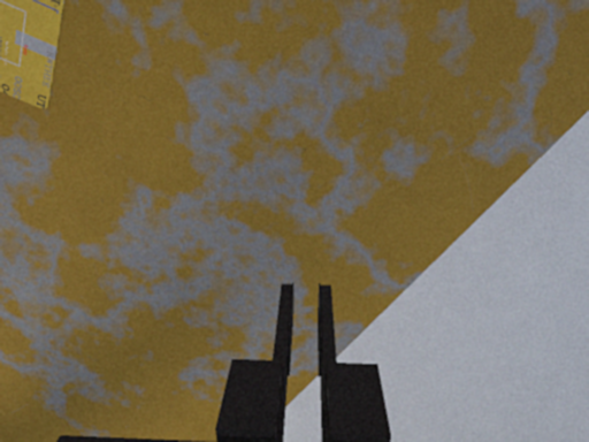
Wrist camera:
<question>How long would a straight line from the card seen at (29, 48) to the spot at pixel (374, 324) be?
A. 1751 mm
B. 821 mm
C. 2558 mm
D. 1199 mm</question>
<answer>D.</answer>
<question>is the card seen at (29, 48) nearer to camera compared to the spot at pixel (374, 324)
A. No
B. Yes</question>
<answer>B.</answer>
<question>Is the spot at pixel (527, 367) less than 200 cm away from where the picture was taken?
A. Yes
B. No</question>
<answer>A.</answer>
